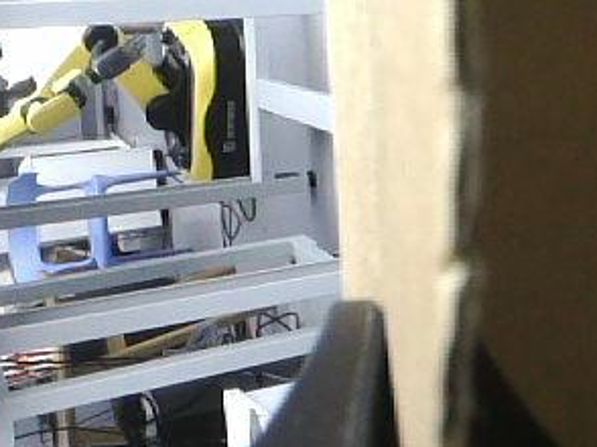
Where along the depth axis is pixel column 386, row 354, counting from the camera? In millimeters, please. The depth is 105 mm.
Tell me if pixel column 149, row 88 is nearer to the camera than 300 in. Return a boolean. True
